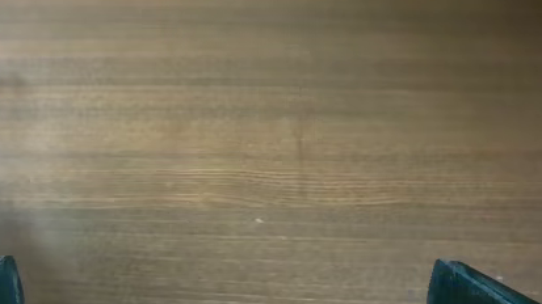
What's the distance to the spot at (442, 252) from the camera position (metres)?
Depth: 0.29 m.
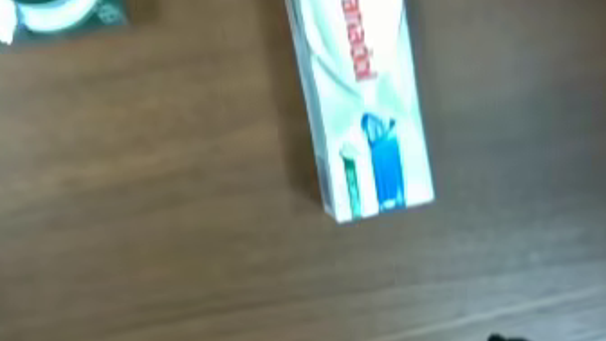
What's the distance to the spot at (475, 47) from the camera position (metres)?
Depth: 0.32 m.
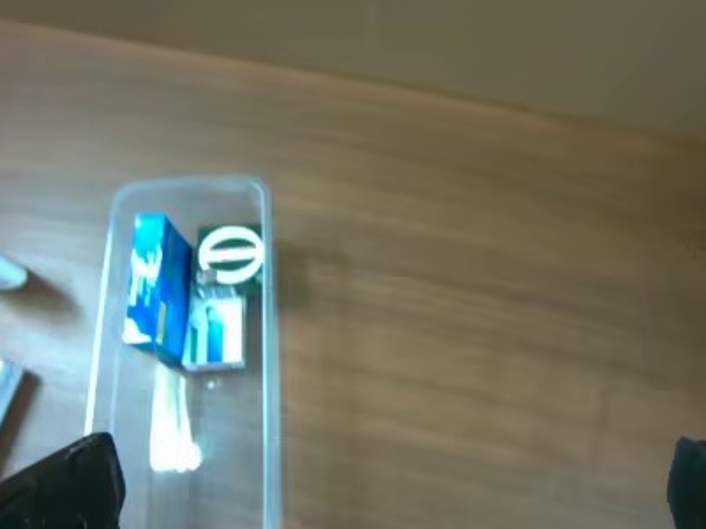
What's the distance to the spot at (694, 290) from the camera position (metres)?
Depth: 0.54 m.
